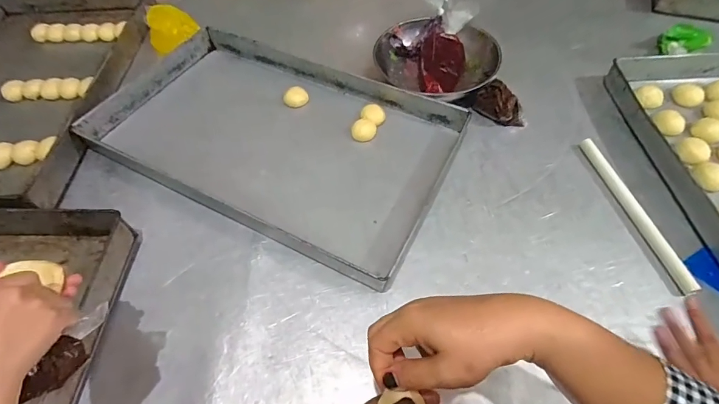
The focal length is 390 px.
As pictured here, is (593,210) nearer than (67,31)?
Yes

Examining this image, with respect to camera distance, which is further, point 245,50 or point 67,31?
point 67,31

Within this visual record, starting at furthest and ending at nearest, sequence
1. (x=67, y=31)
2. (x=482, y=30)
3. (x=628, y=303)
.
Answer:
(x=67, y=31)
(x=482, y=30)
(x=628, y=303)

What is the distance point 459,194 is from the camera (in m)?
0.628

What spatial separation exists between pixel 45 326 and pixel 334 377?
0.306 meters

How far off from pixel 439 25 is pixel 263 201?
55.3cm

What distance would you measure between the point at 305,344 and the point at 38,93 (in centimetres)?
80.5

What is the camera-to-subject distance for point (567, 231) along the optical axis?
60.0cm

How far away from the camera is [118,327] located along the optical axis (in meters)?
0.524

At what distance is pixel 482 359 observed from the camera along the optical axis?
253 millimetres

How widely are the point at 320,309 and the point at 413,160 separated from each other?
30.6 cm

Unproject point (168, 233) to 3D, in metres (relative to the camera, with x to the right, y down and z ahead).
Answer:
(-0.304, 0.050, 0.614)

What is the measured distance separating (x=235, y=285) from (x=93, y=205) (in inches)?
11.72

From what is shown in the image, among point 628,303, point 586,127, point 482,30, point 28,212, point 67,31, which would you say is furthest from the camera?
point 67,31

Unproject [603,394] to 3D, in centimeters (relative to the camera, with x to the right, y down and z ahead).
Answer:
(15.9, 12.5, 25.0)

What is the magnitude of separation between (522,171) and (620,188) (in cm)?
15.2

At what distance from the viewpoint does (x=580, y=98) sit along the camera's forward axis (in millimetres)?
767

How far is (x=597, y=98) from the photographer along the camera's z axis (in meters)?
0.765

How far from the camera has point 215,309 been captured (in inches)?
21.18

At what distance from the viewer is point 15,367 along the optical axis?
0.962ft

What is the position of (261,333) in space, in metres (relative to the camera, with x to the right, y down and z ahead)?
(-0.133, 0.178, 0.520)

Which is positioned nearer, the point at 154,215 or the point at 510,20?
the point at 154,215

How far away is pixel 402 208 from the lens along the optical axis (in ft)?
2.058
